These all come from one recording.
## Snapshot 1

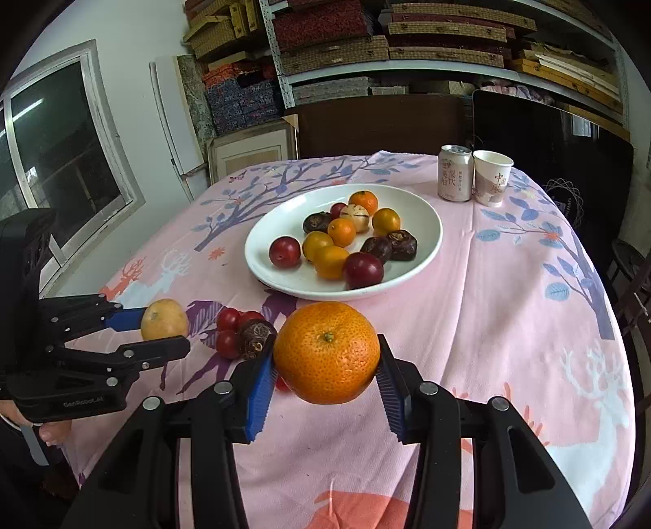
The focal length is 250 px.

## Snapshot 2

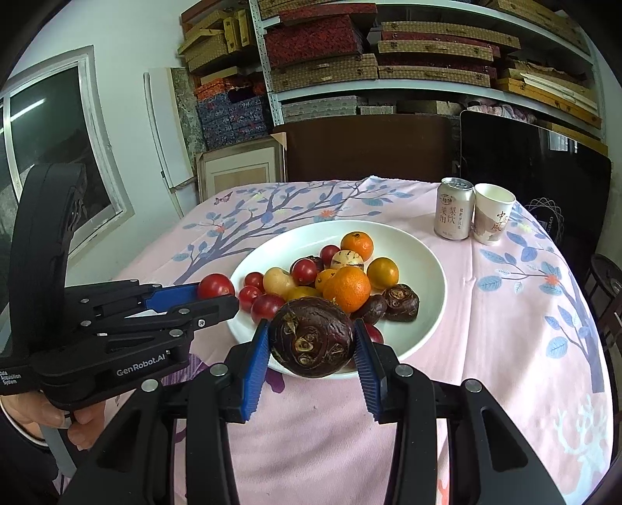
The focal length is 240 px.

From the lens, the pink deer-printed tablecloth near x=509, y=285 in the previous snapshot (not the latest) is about 0.228 m away.
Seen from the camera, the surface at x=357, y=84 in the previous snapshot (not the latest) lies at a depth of 0.944 m.
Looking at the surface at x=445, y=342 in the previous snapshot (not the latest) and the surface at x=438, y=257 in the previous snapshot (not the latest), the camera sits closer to the surface at x=445, y=342 in the previous snapshot (not the latest).
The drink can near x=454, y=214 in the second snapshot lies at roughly 0.313 m from the camera.
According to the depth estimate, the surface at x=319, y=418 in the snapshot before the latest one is 0.180 m from the camera.
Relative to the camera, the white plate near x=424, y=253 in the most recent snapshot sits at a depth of 0.280 m.
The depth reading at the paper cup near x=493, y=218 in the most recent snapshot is 0.279 m.
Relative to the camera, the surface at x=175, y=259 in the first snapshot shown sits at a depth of 0.404 m.
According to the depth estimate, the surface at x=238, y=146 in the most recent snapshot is 1.204 m from the camera.
